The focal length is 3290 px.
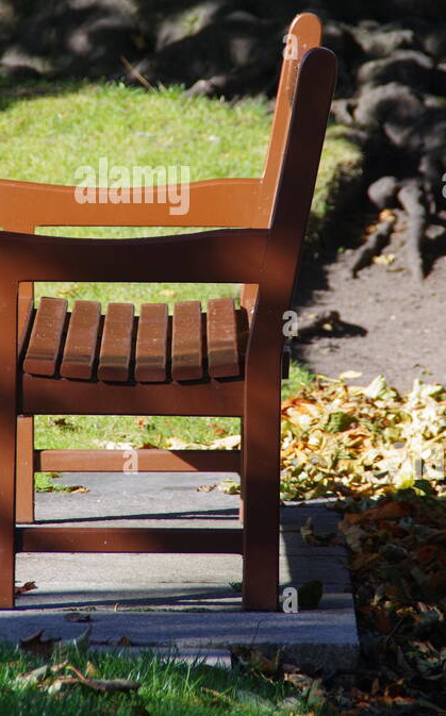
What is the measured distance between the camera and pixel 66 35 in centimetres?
1784

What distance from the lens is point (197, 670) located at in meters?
7.25

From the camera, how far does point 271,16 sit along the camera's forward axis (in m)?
17.4

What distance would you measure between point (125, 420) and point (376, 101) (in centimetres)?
530

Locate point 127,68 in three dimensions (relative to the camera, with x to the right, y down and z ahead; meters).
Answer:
(-0.51, -1.55, 17.62)

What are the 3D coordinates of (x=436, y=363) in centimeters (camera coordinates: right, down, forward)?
(88, 2, 1360)

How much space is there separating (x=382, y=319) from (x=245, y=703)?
7541 millimetres

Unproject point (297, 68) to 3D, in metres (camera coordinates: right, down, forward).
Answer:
(0.19, -0.74, 8.40)

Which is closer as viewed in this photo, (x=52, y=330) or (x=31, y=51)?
(x=52, y=330)

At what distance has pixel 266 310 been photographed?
7.53 meters

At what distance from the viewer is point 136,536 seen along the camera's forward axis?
7706 mm

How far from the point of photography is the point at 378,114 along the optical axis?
16.9m

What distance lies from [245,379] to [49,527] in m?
0.69

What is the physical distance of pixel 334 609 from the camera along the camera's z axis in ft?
26.0

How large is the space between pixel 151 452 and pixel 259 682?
1.79 metres

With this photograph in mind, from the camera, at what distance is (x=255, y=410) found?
764 centimetres

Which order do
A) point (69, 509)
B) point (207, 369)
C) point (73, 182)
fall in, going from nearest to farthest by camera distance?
point (207, 369)
point (69, 509)
point (73, 182)

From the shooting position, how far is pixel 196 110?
54.7 ft

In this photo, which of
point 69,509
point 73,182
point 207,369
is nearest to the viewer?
point 207,369

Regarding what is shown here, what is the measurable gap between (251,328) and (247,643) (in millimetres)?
721

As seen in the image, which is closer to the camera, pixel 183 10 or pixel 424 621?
pixel 424 621

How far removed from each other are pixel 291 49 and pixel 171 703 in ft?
9.49

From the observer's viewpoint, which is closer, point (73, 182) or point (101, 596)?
point (101, 596)
